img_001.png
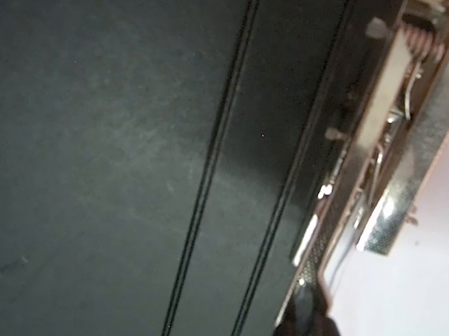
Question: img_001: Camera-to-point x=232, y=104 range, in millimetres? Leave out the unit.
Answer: 100

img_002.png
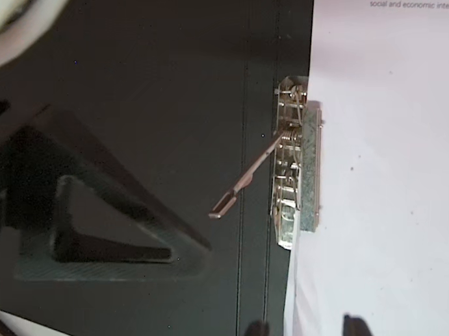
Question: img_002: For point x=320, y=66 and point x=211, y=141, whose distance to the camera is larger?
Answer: point x=211, y=141

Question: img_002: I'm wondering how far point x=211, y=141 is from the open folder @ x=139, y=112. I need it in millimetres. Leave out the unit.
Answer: 60

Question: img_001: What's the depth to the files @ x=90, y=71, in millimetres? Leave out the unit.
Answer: 101

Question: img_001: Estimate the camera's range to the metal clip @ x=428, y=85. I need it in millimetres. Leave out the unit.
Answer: 87

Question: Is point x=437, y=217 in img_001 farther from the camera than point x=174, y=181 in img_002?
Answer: no

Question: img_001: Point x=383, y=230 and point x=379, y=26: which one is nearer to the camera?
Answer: point x=379, y=26

